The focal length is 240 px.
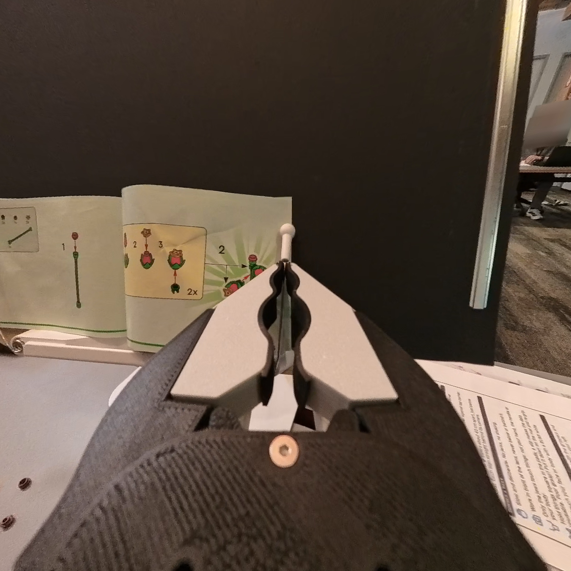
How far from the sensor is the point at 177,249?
0.16 meters

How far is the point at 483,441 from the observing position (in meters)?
0.24

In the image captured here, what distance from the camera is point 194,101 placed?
156 mm

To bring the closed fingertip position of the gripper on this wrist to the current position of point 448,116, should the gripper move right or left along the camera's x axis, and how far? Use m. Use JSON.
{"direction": "right", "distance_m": 0.094}

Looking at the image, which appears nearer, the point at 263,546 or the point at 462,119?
the point at 263,546

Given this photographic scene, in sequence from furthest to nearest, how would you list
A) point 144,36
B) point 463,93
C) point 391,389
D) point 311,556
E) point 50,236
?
1. point 50,236
2. point 144,36
3. point 463,93
4. point 391,389
5. point 311,556

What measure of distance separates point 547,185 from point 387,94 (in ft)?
14.46

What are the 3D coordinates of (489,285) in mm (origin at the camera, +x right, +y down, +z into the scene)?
(123, 0, 145)

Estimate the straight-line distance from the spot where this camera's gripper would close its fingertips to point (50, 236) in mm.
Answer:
177

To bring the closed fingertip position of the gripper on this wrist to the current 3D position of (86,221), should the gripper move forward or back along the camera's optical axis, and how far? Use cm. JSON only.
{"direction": "forward", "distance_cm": 2.1}

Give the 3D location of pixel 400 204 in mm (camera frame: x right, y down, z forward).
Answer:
(71, -50, 147)

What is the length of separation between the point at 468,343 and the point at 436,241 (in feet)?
0.22

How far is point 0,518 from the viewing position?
20.1 cm

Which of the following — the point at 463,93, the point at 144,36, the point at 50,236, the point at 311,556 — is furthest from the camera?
the point at 50,236

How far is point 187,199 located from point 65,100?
0.382ft

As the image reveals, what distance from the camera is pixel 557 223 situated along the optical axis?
3.12m

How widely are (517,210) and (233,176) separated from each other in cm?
490.1

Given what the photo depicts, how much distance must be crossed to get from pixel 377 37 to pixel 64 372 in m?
0.49

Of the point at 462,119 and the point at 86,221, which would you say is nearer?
the point at 462,119

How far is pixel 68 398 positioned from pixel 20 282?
0.19 metres

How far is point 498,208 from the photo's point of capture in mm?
139

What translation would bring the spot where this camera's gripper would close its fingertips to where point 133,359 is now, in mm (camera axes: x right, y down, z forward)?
(-104, 65, 12)

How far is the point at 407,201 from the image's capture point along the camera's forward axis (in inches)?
5.75

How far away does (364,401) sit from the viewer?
0.208ft

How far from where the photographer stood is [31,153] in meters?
0.17

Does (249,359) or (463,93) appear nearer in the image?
(249,359)

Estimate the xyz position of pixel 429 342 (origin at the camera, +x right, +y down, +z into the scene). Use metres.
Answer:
(0.092, 0.036, 0.153)
